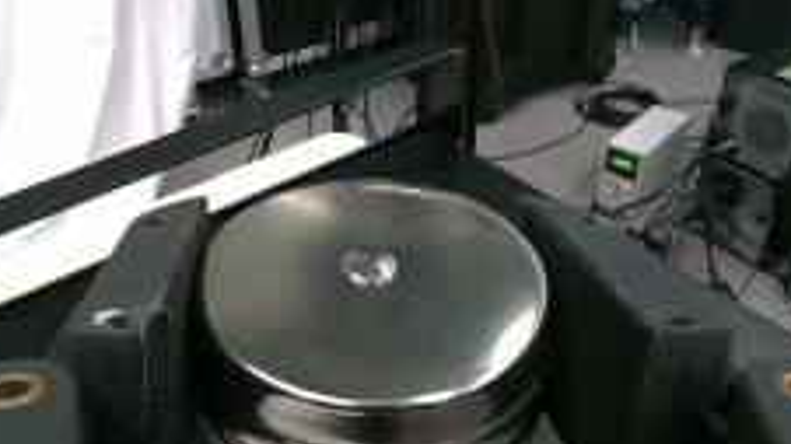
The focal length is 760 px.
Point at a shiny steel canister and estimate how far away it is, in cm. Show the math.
Location: (372, 281)
Edges: (208, 409), (537, 409)
Apparent size = 537 - 208 = 329 px
True size ≈ 3.3 cm
Depth = focal length * true size / apparent size = 760 * 3.3 / 329 = 7.6 cm
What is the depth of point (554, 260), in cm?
8.8
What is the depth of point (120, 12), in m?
1.552
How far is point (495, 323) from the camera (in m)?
0.073
